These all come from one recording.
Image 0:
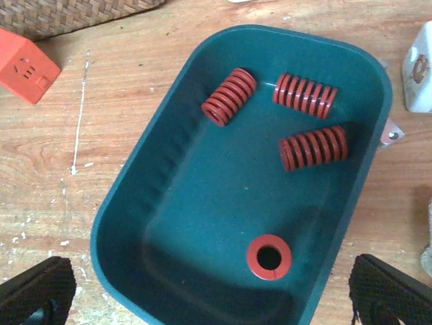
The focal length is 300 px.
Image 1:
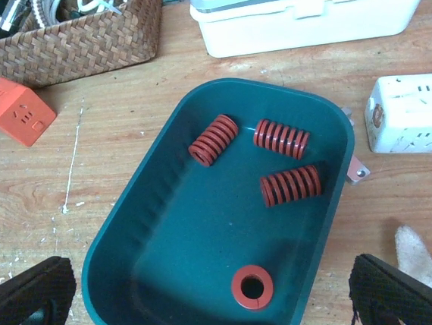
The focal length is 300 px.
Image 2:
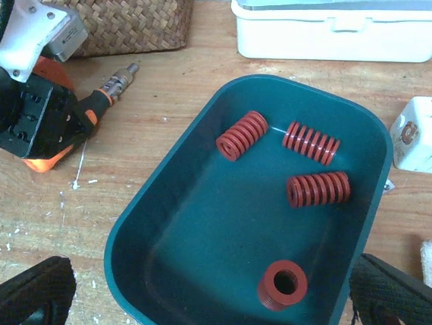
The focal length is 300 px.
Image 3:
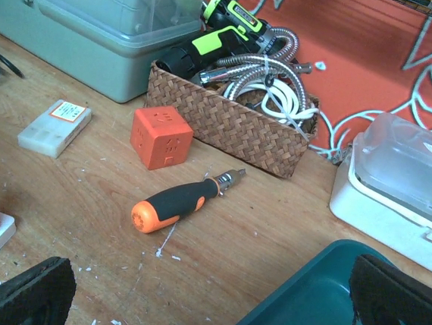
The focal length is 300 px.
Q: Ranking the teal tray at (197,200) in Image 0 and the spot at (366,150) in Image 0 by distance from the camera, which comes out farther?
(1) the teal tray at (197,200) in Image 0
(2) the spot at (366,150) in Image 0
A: 1
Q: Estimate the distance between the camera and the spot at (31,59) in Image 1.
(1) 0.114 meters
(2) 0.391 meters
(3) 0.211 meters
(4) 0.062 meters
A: 2
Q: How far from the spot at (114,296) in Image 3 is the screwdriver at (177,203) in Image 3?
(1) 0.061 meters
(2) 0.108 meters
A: 2
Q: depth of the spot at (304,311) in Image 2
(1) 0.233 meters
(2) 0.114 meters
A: 1
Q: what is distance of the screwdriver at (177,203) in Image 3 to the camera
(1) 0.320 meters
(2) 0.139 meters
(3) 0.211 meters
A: 1
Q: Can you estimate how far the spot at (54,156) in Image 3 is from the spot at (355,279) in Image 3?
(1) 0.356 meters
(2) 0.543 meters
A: 1
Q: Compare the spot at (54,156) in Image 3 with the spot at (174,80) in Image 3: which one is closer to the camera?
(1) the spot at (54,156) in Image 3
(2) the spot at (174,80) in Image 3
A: 1
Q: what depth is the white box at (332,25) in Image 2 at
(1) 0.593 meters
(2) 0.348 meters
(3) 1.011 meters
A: 2
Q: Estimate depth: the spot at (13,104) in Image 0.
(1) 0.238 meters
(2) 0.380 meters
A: 2
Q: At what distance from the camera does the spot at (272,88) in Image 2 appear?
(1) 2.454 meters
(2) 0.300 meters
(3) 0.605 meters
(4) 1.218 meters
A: 2
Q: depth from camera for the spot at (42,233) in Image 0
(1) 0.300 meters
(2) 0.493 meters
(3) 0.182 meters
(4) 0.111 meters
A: 1
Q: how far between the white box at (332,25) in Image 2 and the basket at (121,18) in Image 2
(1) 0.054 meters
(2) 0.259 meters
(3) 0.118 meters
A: 2
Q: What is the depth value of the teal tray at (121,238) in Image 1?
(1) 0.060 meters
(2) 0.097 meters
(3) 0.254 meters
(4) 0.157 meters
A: 3
